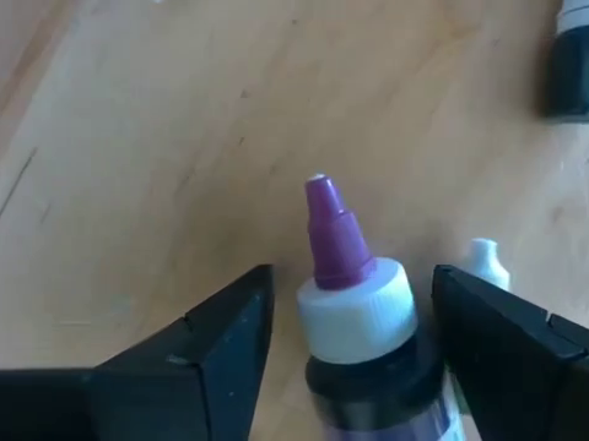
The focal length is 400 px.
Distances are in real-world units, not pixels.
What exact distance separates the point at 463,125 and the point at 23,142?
0.372 ft

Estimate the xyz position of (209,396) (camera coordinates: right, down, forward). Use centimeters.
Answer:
(-1.3, 2.7, 6.2)

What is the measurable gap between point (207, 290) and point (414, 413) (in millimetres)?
59

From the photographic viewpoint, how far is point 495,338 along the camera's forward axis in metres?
0.074

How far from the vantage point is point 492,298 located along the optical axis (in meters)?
0.081

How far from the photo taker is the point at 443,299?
0.319 ft

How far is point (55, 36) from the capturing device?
96mm

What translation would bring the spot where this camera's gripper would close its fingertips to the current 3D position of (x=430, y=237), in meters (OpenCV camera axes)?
(0.021, -0.014, 0.007)

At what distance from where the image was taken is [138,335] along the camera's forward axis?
0.108m

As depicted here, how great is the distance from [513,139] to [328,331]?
0.265 feet

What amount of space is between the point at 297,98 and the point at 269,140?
0.013 meters

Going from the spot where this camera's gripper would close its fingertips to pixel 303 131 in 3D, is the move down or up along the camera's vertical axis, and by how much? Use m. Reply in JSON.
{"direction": "up", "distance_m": 0.042}

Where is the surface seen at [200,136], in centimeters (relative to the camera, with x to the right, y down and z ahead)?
(-2.4, -2.1, 10.3)

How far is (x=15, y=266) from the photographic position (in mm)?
102

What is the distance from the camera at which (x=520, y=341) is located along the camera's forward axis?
66mm

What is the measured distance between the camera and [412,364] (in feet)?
0.279

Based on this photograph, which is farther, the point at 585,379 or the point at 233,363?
the point at 233,363

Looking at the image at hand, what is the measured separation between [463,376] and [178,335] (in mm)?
63

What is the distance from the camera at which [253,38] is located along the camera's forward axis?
0.333 ft

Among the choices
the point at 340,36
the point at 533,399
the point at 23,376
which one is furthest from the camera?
the point at 340,36

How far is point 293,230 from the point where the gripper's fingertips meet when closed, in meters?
0.025

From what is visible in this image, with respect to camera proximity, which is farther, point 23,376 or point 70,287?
point 70,287

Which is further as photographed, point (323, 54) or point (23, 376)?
point (323, 54)

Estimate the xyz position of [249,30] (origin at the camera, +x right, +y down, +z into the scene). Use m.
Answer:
(-0.011, -0.048, 0.101)

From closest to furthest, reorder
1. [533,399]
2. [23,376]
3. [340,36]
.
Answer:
[23,376] < [533,399] < [340,36]

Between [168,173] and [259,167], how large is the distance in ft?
0.075

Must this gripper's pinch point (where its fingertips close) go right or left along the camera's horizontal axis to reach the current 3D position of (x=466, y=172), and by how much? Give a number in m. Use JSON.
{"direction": "right", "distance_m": 0.032}
